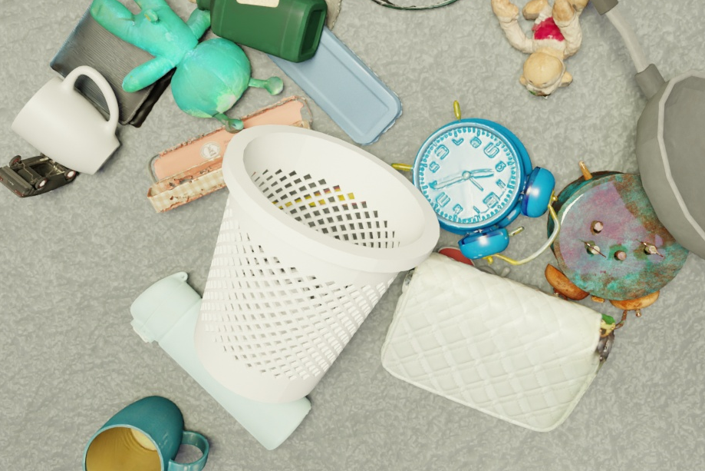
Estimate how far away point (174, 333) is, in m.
0.698
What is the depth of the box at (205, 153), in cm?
72.4
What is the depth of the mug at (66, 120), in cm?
71.7
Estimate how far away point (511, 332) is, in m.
0.645
